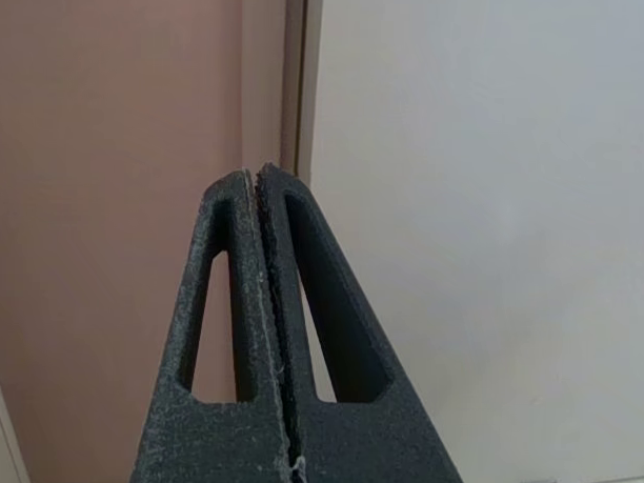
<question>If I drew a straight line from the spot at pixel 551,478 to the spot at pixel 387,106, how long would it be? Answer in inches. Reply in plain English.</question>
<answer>That's roughly 23.3 inches.</answer>
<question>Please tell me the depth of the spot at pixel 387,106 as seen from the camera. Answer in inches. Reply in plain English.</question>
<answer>The camera is 21.3 inches from the spot at pixel 387,106.</answer>
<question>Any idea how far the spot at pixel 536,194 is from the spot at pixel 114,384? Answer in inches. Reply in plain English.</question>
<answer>roughly 19.0 inches</answer>
